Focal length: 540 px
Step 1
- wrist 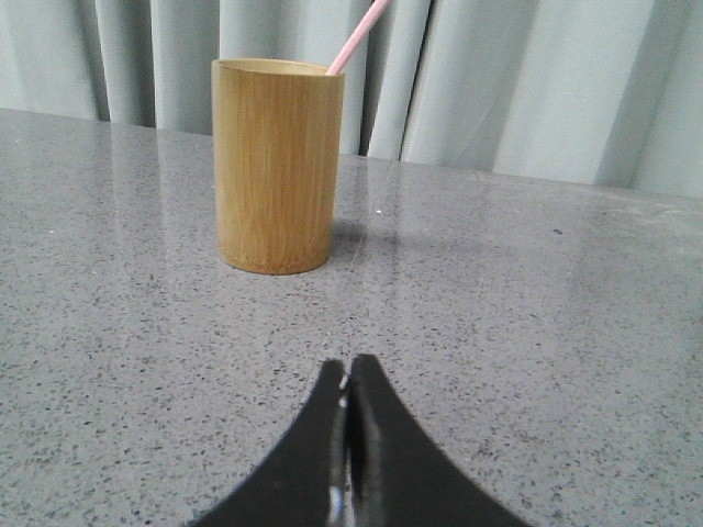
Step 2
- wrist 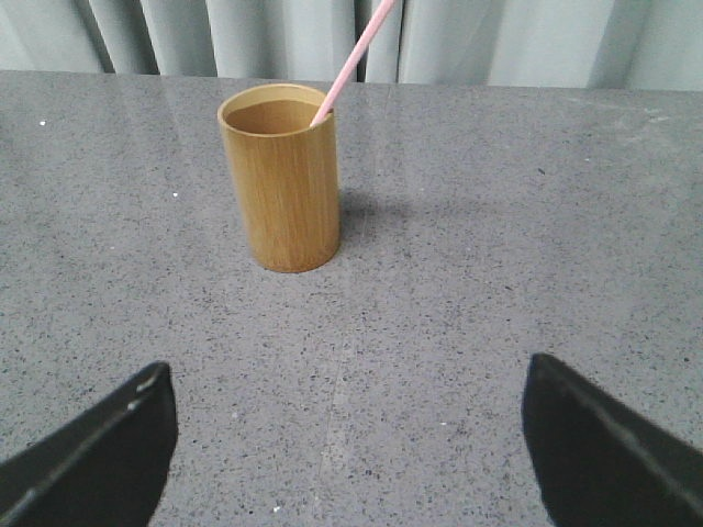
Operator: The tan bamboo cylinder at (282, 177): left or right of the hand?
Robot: Left.
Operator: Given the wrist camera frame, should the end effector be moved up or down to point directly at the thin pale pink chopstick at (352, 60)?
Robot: Up.
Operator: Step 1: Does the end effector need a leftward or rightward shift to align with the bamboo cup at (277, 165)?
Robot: Left.
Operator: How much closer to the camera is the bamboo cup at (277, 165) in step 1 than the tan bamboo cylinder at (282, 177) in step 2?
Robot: 5.3 cm.
